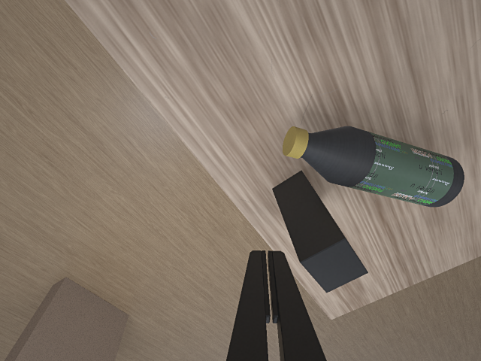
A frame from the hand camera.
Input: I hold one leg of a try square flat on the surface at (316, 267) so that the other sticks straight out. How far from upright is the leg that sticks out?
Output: 0 deg
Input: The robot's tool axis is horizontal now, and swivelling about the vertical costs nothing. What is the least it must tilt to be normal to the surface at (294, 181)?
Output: 0 deg
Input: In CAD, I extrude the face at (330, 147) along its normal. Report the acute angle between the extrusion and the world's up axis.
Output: 39 deg
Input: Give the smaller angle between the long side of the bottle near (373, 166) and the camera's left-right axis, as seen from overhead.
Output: 17 deg
